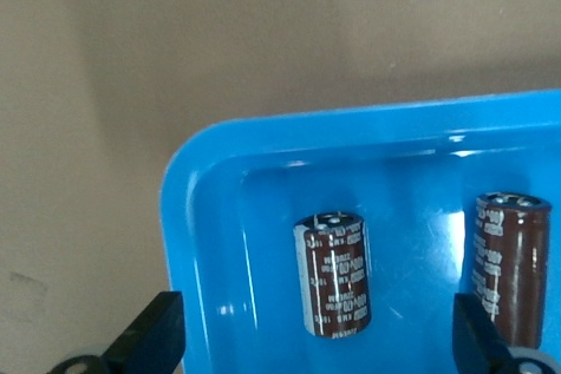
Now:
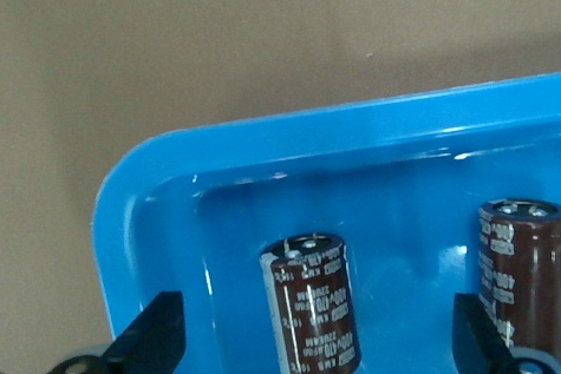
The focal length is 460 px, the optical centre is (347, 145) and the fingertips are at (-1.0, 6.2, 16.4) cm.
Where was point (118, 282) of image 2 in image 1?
[179, 239]
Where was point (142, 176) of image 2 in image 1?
[202, 156]
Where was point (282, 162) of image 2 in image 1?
[321, 149]
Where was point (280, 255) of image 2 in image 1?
[311, 227]
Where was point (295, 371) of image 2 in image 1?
[318, 322]
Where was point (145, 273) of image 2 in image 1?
[201, 233]
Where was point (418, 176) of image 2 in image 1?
[428, 168]
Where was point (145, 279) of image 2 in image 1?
[201, 238]
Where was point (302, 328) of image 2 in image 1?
[326, 287]
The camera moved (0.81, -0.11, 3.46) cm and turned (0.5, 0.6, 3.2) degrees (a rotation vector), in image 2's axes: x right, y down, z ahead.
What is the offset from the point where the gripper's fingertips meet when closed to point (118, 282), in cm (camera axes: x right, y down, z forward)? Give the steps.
In image 1: (179, 239)
Lens distortion: small
Without the rotation = (179, 239) rotated by (-0.5, -0.6, -3.2) degrees = (179, 253)
Shift in x = 179 - 118 = 61 px
Pixels from centre = 179 - 347 = -168 px
Depth = (focal length * move right - pixels from centre * move ahead) / shift = (460 * 0.81 - (-168) * 3.46) / 61 = (372.6 - (-581.28)) / 61 = 953.88 / 61 = 15.6 cm
Right of the camera = (x - centre x) * depth / focal length = (118 - 347) * 15.6 / 460 = -7.8 cm
Down from the camera = (y - centre y) * depth / focal length = (282 - 145) * 15.6 / 460 = 4.6 cm
Offset = (right, down, depth) - fingertips = (-7.8, 4.6, 15.6) - (-1.0, 6.2, 16.4) = (-6.8, -1.6, -0.8) cm
Is that point where the fingertips would close? no
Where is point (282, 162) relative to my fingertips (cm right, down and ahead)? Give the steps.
In image 1: (321, 149)
Lens distortion: small
Without the rotation = (321, 149) rotated by (-0.5, -0.6, -3.2) degrees = (317, 155)
Shift in x = 317 - 282 = 35 px
Pixels from centre = 317 - 347 = -30 px
Depth = (focal length * move right - pixels from centre * move ahead) / shift = (460 * 0.81 - (-30) * 3.46) / 35 = (372.6 - (-103.8)) / 35 = 476.4 / 35 = 13.6 cm
Right of the camera = (x - centre x) * depth / focal length = (282 - 347) * 13.6 / 460 = -1.9 cm
Down from the camera = (y - centre y) * depth / focal length = (162 - 145) * 13.6 / 460 = 0.5 cm
Offset = (right, down, depth) - fingertips = (-1.9, 0.5, 13.6) - (-1.0, 6.2, 16.4) = (-0.9, -5.7, -2.8) cm
Is that point where the fingertips would close? no
